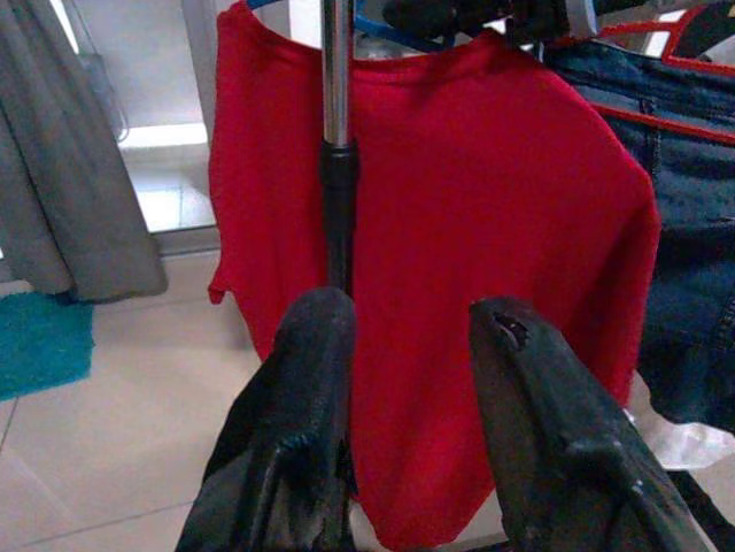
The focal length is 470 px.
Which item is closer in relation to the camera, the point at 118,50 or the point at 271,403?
the point at 271,403

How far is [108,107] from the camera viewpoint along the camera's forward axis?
1.053 metres

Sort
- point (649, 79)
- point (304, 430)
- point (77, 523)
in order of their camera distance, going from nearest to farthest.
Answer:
point (304, 430), point (649, 79), point (77, 523)

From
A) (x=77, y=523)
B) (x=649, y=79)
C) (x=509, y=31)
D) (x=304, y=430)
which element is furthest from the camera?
(x=77, y=523)

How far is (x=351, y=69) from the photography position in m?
0.307

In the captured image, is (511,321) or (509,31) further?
(509,31)

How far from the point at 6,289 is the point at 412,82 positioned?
129.6cm

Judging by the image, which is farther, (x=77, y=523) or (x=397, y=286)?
(x=77, y=523)

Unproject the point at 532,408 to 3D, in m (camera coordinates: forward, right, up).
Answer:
(0.066, 0.023, -0.019)

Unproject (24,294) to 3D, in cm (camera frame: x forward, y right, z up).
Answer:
(116.3, -87.4, -4.8)

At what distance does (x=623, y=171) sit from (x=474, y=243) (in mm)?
110

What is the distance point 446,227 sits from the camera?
0.355m

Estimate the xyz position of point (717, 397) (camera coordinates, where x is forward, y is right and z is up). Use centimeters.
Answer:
(45.4, 33.6, -11.8)

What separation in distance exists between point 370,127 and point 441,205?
78 millimetres

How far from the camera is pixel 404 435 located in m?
0.519

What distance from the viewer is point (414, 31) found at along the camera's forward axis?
0.288 meters

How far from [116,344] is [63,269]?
0.201 metres

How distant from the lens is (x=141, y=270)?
111.0cm

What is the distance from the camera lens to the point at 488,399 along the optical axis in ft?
0.275

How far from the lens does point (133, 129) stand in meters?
1.107

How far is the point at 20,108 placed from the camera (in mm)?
823

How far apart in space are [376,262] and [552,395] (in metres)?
0.345

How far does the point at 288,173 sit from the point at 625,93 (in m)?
0.304
